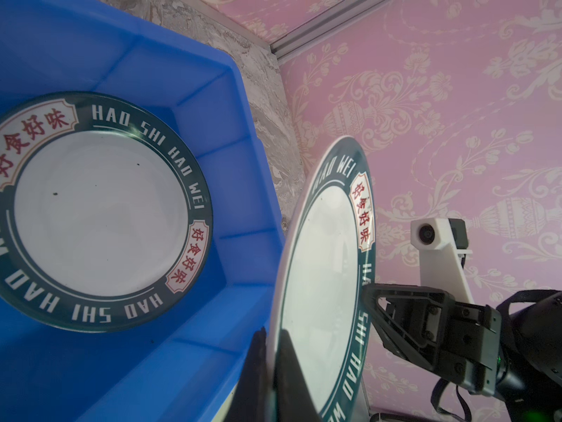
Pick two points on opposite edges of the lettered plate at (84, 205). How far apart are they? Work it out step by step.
Physical size ≈ 16.4 cm
Edge pixels: (85, 92), (85, 331)
Apparent size = 331 - 92 = 239 px
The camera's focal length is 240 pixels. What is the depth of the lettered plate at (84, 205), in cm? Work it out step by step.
Depth = focal length · physical size / apparent size = 240 · 16.4 / 239 = 16.5 cm
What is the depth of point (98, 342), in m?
0.182
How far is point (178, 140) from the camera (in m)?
0.249
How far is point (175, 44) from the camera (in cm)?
17.4
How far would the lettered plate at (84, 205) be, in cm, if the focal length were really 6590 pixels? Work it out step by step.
Depth = focal length · physical size / apparent size = 6590 · 16.4 / 239 = 452.2 cm
